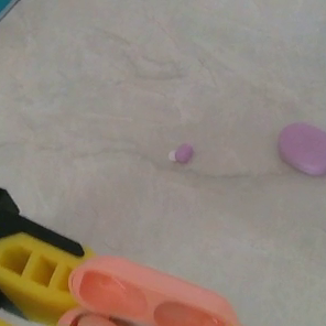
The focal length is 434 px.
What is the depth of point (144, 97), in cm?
53.0
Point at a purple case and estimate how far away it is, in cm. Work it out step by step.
Location: (308, 149)
Endpoints: (297, 169), (318, 128)
Apparent size = sqrt((318 - 297)^2 + (169 - 128)^2) = 46 px
Real size ≈ 4.5 cm
Depth = focal length * real size / apparent size = 434 * 4.5 / 46 = 42.5 cm
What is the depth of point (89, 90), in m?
0.56
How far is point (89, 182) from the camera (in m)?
0.50
